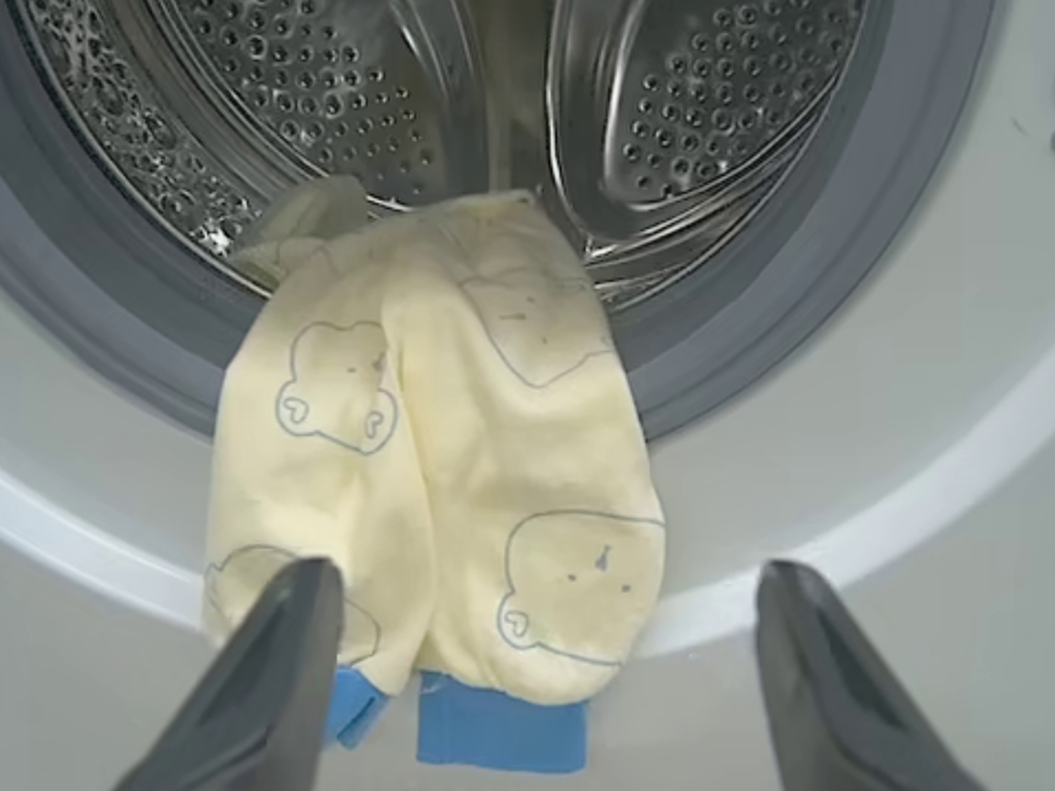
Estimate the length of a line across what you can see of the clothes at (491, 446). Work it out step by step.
Physical span ≈ 14.3 cm
Endpoints: (218, 431), (645, 455)
Span in pixels = √((645 − 218)² + (455 − 431)²) = 428 px
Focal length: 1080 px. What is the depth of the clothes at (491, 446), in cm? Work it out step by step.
Distance from the camera = focal length × physical span / span in pixels = 1080 × 14.3 / 428 = 36.1 cm
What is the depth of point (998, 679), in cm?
39.2
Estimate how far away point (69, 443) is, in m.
0.388
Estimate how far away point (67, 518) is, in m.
0.403
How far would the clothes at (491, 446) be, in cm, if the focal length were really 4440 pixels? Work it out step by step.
Distance from the camera = focal length × physical span / span in pixels = 4440 × 14.3 / 428 = 148.3 cm
